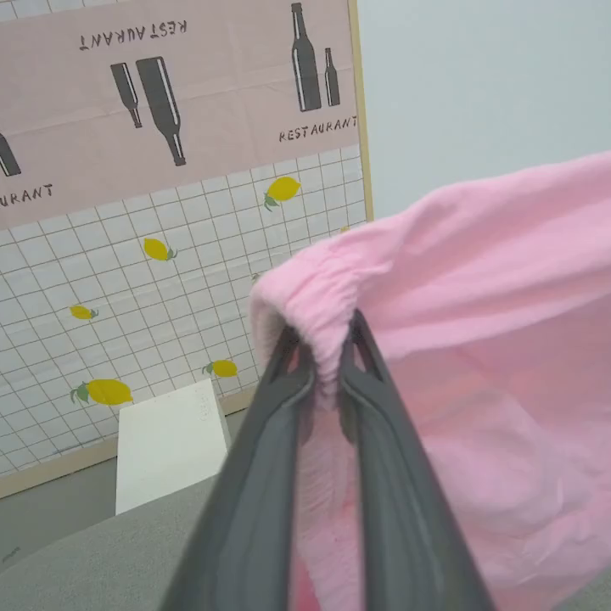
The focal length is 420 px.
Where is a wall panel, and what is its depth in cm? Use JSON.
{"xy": [20, 169], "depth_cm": 68.4}
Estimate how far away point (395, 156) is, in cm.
112.4
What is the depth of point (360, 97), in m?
0.838
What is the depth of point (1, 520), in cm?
92.2
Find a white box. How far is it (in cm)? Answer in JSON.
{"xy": [170, 453], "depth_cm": 84.9}
